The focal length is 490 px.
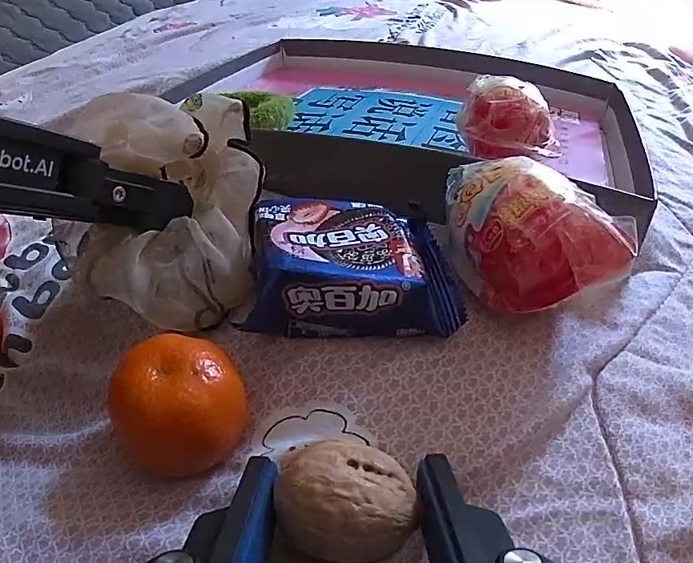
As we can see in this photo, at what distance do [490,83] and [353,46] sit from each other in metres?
0.213

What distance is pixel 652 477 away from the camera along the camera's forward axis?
11.4 centimetres

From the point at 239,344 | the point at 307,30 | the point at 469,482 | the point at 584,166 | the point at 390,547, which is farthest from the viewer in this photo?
the point at 307,30

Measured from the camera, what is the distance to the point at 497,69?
0.369 metres

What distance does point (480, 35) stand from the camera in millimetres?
536

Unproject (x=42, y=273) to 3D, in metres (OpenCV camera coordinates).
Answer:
(-0.138, -0.008, 0.193)

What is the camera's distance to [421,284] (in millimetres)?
151

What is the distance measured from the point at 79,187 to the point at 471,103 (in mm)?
193

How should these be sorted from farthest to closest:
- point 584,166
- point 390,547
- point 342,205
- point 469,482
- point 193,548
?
point 584,166, point 342,205, point 469,482, point 390,547, point 193,548

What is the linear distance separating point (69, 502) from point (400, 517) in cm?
9.6

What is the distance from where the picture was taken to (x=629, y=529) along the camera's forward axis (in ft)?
0.337

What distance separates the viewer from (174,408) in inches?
4.58

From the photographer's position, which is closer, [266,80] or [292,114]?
[292,114]

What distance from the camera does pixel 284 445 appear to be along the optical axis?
0.435 feet

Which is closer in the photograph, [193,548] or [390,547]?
[193,548]

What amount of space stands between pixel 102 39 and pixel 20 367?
27.92 inches

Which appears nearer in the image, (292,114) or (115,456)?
(115,456)

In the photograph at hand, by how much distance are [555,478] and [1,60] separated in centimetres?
92.0

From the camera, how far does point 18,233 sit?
22.6cm

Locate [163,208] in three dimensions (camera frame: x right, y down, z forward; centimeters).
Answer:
(-6.1, -2.6, 15.6)

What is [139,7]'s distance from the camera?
877 mm

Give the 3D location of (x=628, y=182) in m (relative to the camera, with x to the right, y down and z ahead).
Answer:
(0.151, -0.058, 0.232)

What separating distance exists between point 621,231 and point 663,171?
0.646ft
